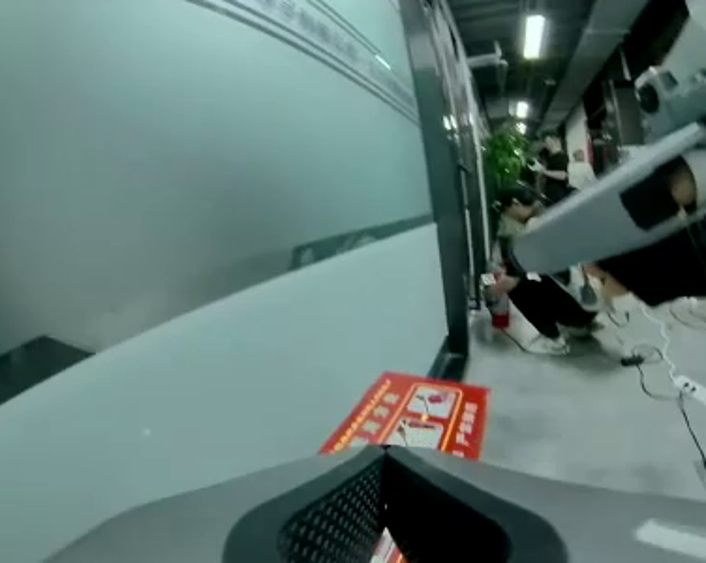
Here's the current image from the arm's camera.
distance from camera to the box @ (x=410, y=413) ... 37.5 centimeters
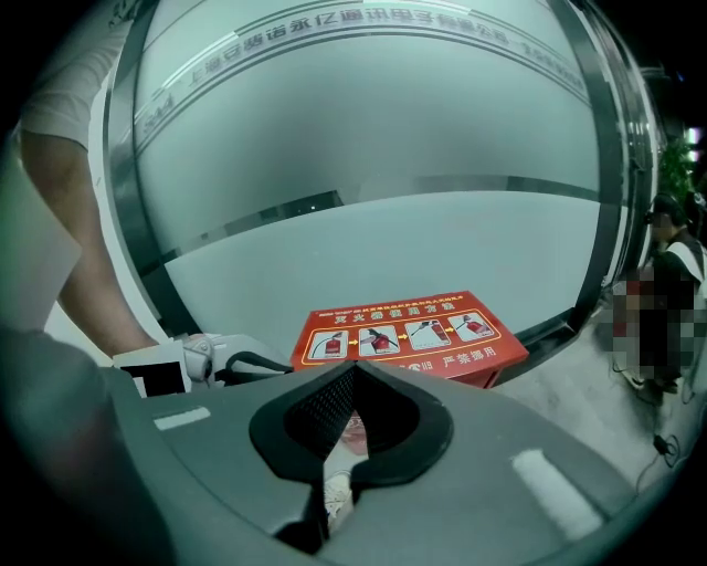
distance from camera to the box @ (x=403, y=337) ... 25.6 centimeters
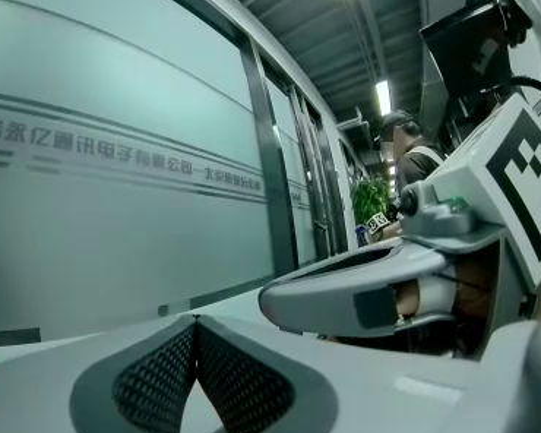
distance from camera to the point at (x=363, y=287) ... 10.2 centimeters
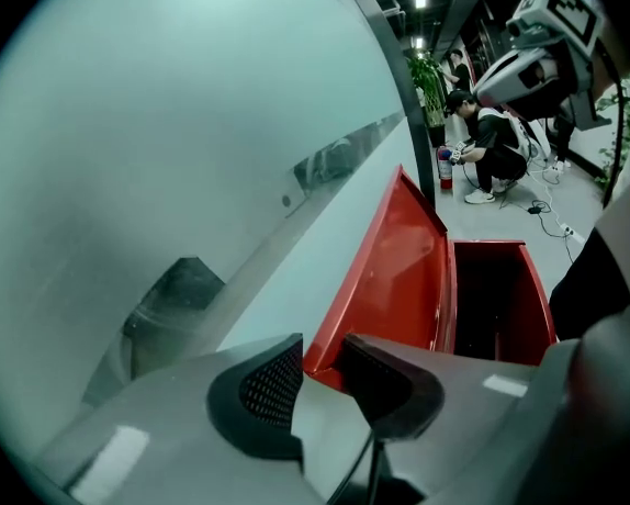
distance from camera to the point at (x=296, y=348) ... 8.6 centimeters
